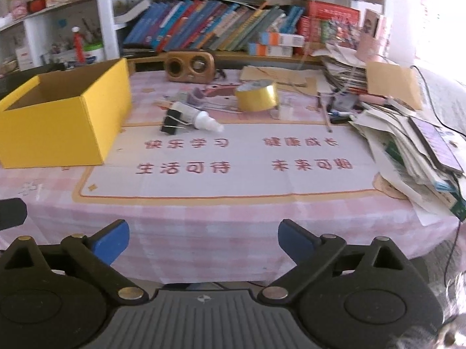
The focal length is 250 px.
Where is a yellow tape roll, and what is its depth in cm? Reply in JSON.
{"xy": [258, 96], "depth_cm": 43.7}
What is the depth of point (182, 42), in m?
0.770
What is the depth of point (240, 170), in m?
0.343
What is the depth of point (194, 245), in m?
0.305
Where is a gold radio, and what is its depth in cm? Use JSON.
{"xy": [183, 66], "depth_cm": 60.1}
